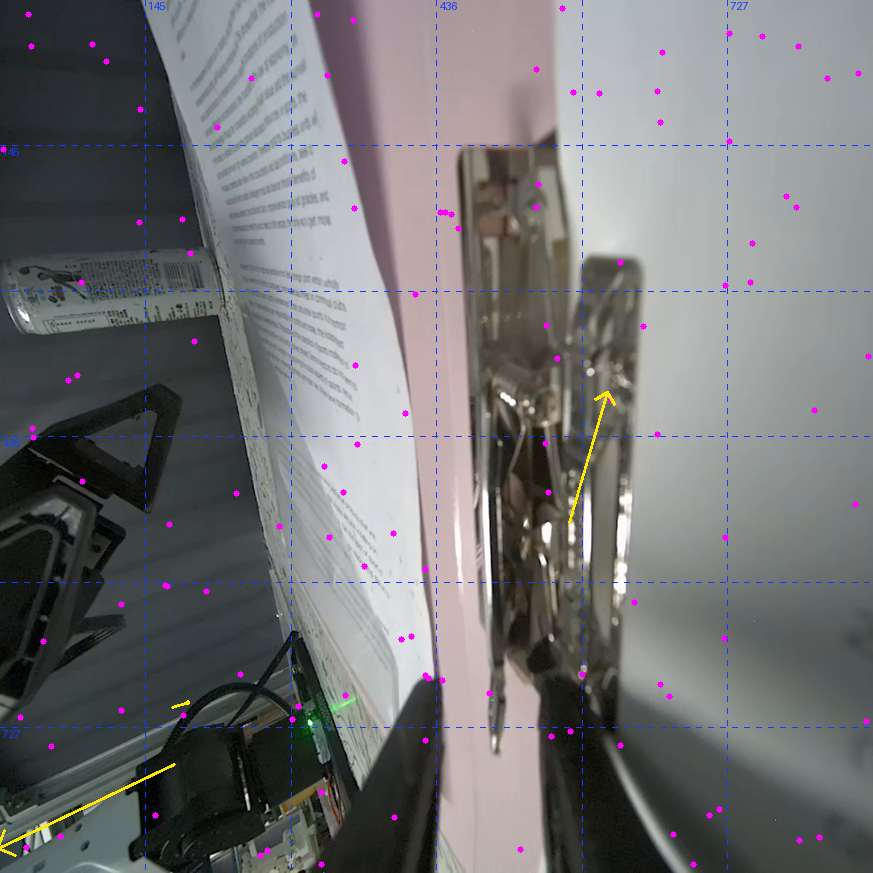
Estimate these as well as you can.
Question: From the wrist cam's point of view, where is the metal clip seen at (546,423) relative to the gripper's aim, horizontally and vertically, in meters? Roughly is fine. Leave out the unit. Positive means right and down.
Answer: (+0.01, -0.05)

